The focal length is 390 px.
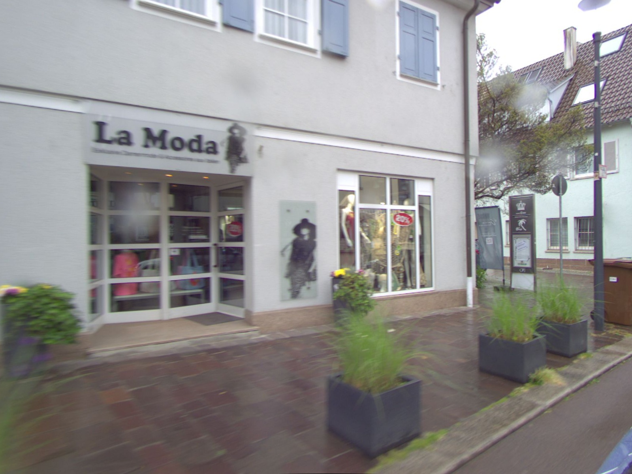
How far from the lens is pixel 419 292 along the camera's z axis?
24.2ft

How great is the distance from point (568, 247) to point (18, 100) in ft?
65.6

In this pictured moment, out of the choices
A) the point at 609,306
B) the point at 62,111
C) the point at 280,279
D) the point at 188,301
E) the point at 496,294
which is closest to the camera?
the point at 62,111

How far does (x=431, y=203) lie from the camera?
25.6ft

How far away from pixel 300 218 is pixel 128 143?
256cm

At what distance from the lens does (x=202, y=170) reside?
5.49 m

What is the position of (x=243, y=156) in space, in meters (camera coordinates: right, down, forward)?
(-1.05, -1.12, 5.72)

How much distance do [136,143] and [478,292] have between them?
8.37 m

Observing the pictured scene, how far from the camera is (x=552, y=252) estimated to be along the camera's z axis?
59.5ft

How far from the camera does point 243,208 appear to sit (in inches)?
249

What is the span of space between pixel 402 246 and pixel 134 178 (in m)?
4.92

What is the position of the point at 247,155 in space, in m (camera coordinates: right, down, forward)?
(-0.99, -1.14, 5.75)

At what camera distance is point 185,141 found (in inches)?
209

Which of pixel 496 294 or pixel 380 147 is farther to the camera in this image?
pixel 496 294

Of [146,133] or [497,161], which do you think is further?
[497,161]

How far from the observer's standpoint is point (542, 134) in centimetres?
1023

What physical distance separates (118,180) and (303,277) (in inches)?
127

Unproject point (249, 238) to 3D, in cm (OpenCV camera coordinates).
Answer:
(-101, 2, 603)

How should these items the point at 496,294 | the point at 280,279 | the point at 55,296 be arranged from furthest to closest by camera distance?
the point at 496,294 → the point at 280,279 → the point at 55,296

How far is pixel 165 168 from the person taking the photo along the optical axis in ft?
17.2

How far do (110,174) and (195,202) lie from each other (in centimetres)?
757

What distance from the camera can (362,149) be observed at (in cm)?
682

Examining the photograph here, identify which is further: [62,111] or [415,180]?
[415,180]
